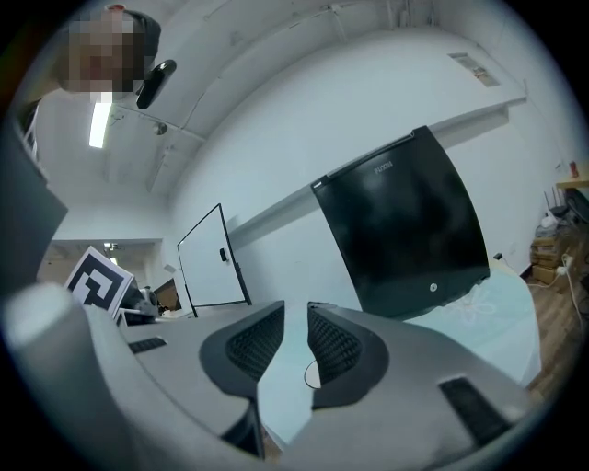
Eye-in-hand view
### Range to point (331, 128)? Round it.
approx. 3 ft

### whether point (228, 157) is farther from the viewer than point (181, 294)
no

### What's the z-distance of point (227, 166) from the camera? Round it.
approx. 4 ft

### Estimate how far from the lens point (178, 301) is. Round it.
approx. 8 ft

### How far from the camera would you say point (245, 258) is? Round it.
approx. 5 ft

